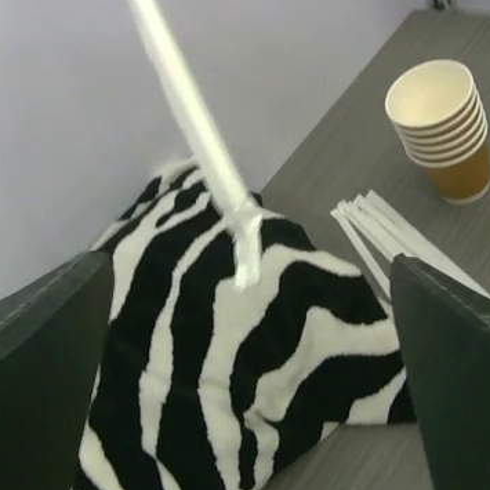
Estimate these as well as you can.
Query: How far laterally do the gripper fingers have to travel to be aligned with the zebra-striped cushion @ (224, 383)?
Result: 31 millimeters left.
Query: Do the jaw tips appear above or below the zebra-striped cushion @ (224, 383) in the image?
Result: Above.
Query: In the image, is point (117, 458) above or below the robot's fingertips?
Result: Below.
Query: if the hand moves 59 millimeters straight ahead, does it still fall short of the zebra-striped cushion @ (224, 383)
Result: Yes.
